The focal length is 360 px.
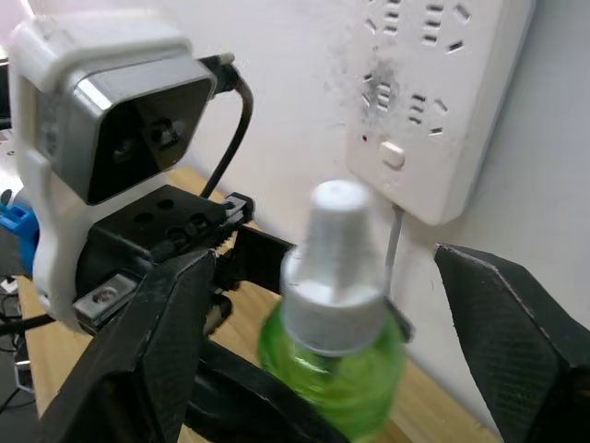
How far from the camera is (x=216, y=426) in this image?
95 mm

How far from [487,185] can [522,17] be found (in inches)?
3.64

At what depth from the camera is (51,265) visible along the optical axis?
0.124 meters

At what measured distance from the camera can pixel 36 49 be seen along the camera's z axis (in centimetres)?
8.5

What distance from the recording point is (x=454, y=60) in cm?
15.7

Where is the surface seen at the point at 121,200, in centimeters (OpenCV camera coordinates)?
(-6.3, -0.7, 13.1)

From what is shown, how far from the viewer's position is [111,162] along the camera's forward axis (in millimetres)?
99

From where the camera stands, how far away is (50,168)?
10.5 cm

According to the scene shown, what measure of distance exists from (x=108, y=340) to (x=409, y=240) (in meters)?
0.239

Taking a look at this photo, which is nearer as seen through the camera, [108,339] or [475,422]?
[108,339]

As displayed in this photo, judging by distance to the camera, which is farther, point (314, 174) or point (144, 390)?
point (314, 174)

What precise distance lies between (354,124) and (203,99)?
135mm

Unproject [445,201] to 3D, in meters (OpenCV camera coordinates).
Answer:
(0.081, -0.010, 0.195)

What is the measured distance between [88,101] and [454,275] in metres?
0.101

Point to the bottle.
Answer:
[336, 365]

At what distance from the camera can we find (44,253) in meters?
0.124

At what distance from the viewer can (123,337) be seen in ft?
0.207

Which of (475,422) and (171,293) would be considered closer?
(171,293)
